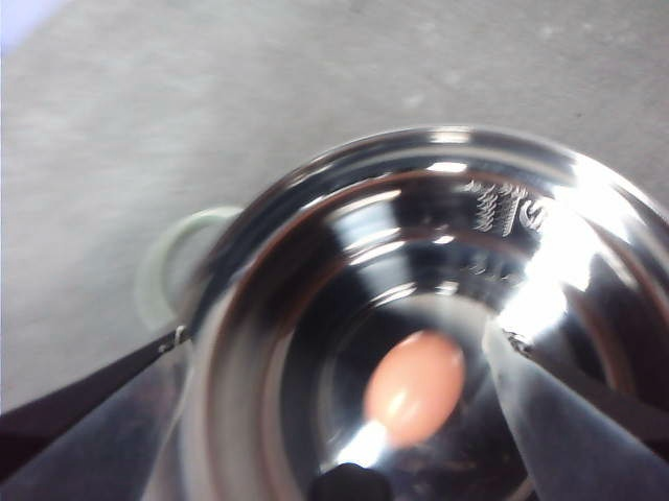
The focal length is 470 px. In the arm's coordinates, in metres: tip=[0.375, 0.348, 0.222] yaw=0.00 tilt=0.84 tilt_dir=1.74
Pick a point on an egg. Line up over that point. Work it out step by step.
Egg: pixel (415, 384)
Spot straight below the gripper: (382, 399)
Offset right in the image ≈ 0.016 m
Offset up in the image ≈ 0.006 m
Image right, in the arm's axes = (cos(yaw), sin(yaw)) = (cos(0.00), sin(0.00)) = (1.000, 0.000)
Image up, in the arm's axes = (-sin(yaw), cos(yaw)) = (0.000, 1.000)
Move = offset right · image right + offset up · image up = 0.016 · (1.000, 0.000) + 0.006 · (0.000, 1.000) = (0.016, 0.006) m
New position = tip + move = (0.375, 0.348) + (0.016, 0.006) = (0.391, 0.354) m
Distance to move = √(0.016² + 0.006²) = 0.017 m
Lined up to begin with (within 0.02 m)? 0.017 < 0.02, so yes
